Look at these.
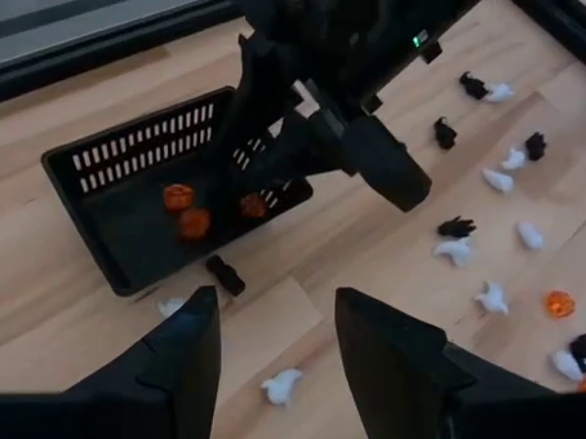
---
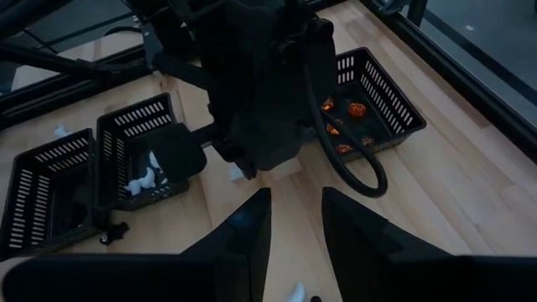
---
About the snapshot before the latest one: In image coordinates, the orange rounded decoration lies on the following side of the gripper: right.
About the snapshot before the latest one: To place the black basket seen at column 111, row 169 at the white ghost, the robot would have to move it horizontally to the right in the image.
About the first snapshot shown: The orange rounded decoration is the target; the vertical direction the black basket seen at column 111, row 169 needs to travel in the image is down.
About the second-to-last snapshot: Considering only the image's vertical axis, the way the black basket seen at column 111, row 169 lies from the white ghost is up.
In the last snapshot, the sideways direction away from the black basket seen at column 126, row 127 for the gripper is right.
